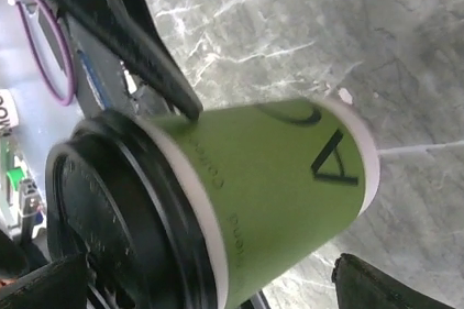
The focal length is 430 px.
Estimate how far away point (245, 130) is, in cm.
14.7
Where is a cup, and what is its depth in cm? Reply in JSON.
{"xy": [188, 214], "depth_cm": 11.9}
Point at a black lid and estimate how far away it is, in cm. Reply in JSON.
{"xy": [120, 209], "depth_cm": 11.5}
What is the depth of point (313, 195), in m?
0.153
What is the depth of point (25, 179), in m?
0.800
